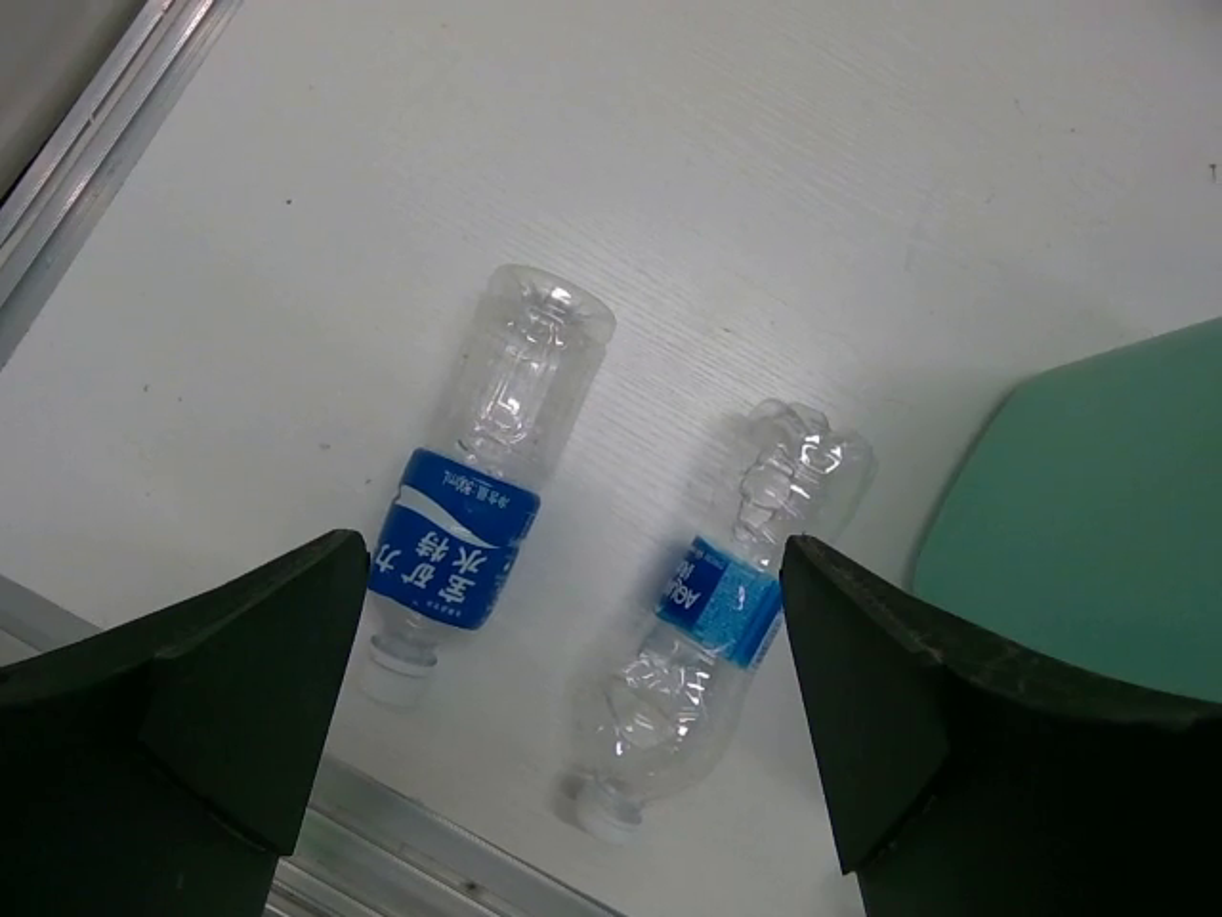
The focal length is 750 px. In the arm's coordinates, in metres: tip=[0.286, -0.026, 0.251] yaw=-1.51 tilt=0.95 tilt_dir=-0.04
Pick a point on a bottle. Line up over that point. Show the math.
Bottle: at (464, 507)
Where the gripper would land: (528, 527)
Offset right in the image ~ -0.029 m
Offset up in the image ~ 0.009 m
Image right, in the arm's axes = (cos(yaw), sin(yaw)) = (cos(-1.51), sin(-1.51)) = (0.061, -0.998)
Image up, in the arm's axes = (-sin(yaw), cos(yaw)) = (0.998, 0.061)
Move = offset right * image right + offset up * image up = -0.029 * (0.061, -0.998) + 0.009 * (0.998, 0.061) = (0.007, 0.029) m
Target = tip + move = (0.286, -0.026) + (0.007, 0.029) = (0.293, 0.003) m
Distance to move = sqrt(0.007**2 + 0.029**2) = 0.030 m
Lined up to begin with (within 0.02 m)? 0.030 >= 0.02, so no
